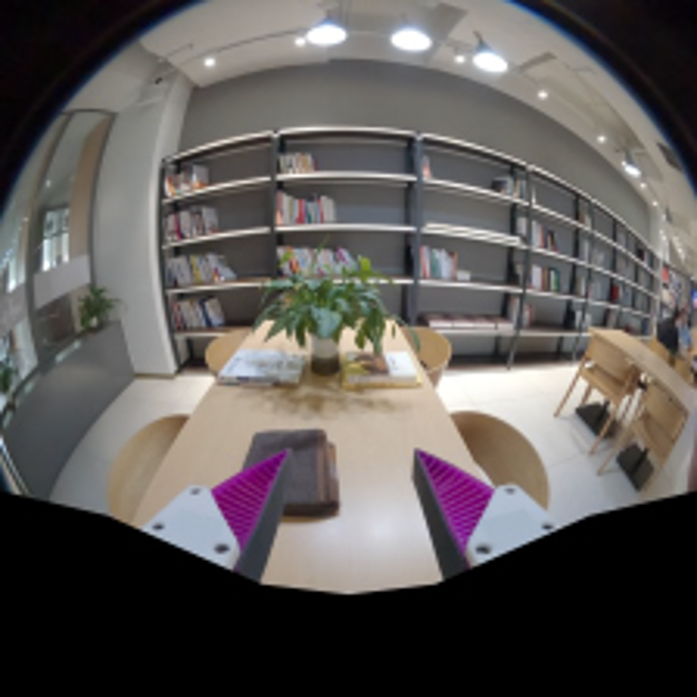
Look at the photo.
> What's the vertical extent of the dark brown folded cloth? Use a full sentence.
As it sits, the dark brown folded cloth is 5.5 centimetres tall.
